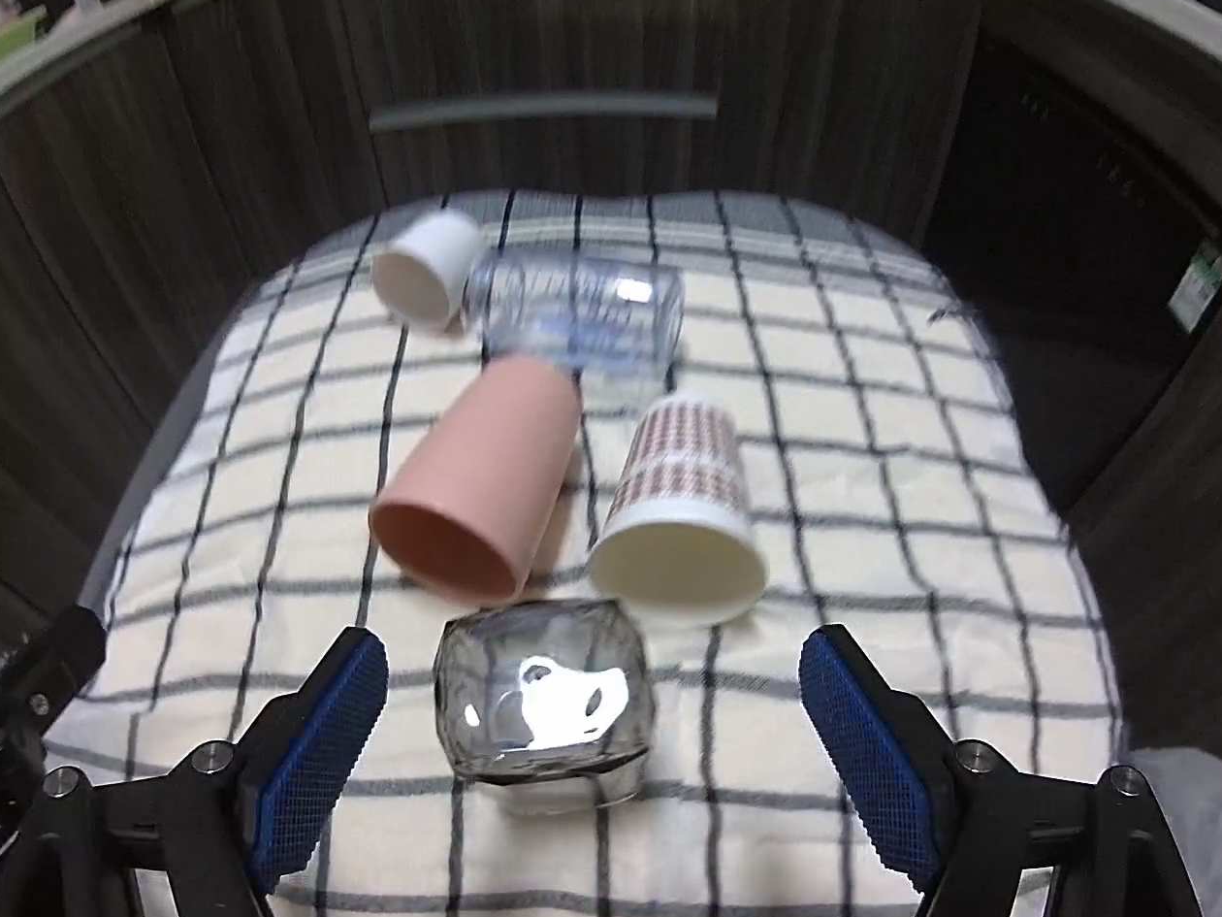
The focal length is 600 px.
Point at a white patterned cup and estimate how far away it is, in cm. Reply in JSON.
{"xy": [682, 506], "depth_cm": 21.8}
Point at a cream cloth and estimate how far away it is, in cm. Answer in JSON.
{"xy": [410, 865], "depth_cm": 19.7}
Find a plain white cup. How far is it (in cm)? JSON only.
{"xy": [430, 273], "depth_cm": 34.5}
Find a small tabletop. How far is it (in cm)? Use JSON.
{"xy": [762, 873], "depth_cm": 19.2}
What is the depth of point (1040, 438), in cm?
59.5
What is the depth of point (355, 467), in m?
0.321
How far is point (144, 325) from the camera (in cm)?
81.1
